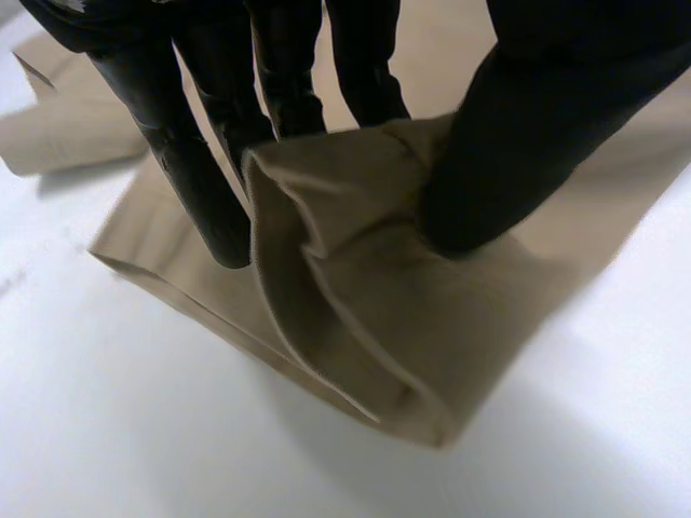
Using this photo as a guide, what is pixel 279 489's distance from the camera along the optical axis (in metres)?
0.205
